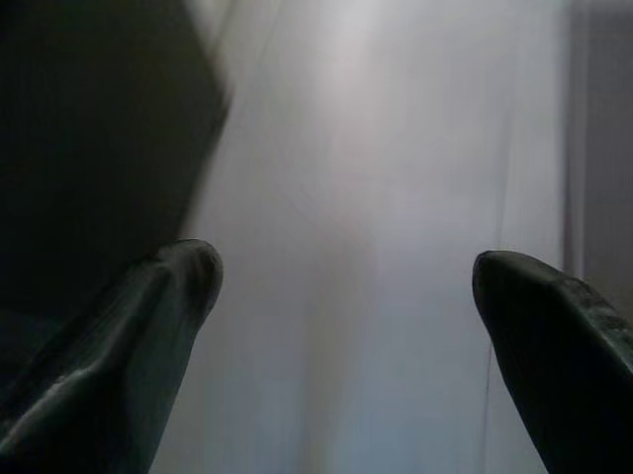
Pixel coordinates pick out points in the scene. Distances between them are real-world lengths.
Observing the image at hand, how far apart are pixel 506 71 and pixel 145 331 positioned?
104.6 centimetres

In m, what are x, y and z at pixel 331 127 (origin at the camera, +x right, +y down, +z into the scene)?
(0.034, -0.239, 0.915)

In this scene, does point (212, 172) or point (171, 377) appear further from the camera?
point (212, 172)

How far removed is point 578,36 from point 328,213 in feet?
2.375

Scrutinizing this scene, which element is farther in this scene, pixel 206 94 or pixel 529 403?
pixel 206 94

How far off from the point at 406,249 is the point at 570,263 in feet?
0.984

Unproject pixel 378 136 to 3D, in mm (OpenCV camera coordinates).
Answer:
(137, -213, 892)

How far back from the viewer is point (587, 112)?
860 millimetres

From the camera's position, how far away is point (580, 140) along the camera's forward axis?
838 mm

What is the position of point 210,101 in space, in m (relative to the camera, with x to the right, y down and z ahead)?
(-0.244, -0.301, 0.916)

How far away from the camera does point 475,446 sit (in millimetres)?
645

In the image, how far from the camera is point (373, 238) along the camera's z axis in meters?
0.821

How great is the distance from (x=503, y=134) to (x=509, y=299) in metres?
0.888

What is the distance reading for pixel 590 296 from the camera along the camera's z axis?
69mm

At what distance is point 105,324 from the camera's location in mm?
62

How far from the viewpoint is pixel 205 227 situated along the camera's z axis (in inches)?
33.90

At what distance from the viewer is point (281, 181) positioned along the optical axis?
2.879 feet

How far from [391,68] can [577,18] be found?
0.454m

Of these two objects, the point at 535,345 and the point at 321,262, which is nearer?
the point at 535,345

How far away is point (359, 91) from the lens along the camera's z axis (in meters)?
0.948

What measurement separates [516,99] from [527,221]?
292 millimetres
